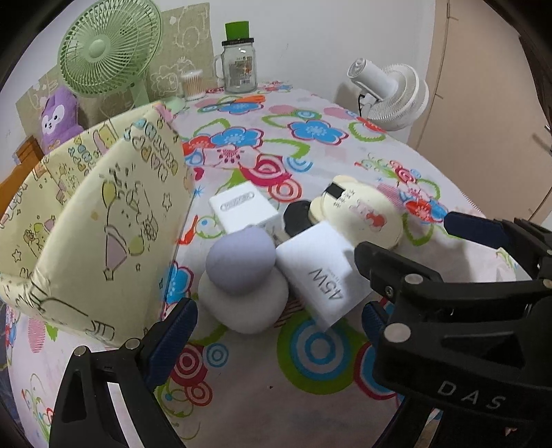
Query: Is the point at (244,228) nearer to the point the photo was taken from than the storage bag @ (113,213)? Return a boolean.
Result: false
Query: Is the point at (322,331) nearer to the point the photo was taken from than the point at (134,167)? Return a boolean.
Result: false
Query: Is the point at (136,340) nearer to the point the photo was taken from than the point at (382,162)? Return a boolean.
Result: true
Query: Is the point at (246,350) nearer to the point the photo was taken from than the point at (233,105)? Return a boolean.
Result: true
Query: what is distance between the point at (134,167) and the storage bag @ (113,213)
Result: The storage bag @ (113,213) lies at a distance from the point at (134,167) of about 3.1 centimetres.
